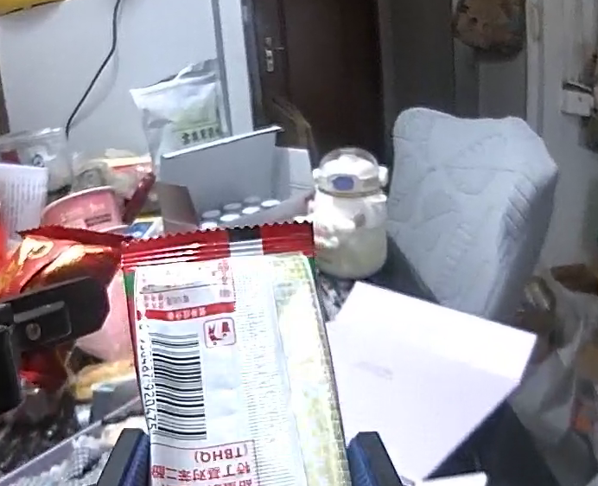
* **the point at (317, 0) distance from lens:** 356 cm
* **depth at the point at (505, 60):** 207 cm
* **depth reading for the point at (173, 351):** 13 cm
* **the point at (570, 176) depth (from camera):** 188 cm
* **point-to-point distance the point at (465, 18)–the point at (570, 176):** 82 cm
